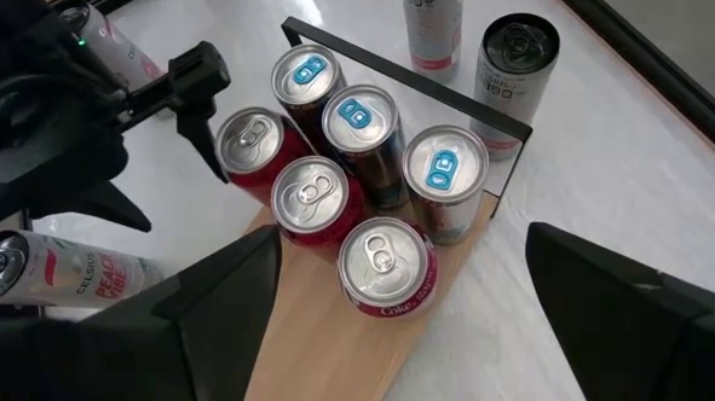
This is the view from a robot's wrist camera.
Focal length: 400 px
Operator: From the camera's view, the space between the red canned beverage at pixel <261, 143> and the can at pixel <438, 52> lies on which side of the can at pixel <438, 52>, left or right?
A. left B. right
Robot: A
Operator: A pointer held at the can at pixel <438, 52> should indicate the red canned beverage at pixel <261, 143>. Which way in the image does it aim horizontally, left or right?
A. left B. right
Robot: A
